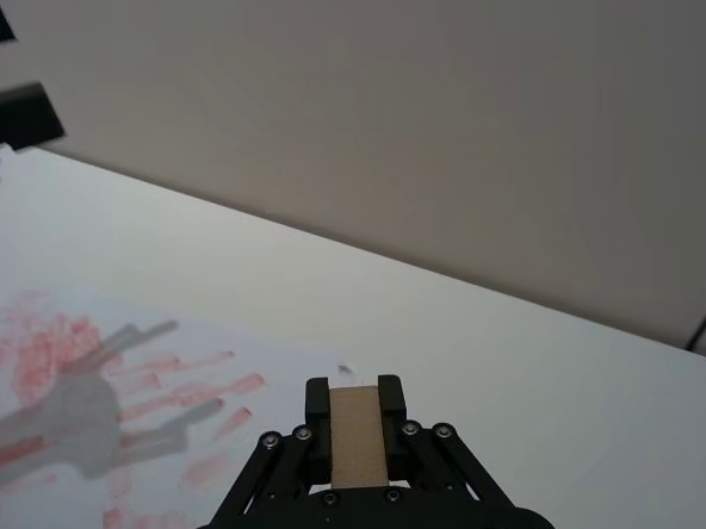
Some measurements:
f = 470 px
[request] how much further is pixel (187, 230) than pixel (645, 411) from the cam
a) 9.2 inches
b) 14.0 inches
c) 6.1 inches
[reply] c) 6.1 inches
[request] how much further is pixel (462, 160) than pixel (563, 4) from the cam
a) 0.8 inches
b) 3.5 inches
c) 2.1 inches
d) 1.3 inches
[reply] b) 3.5 inches
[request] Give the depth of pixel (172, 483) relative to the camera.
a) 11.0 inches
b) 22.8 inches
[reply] a) 11.0 inches
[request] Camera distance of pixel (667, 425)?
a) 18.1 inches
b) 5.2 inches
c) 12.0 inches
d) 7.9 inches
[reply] c) 12.0 inches
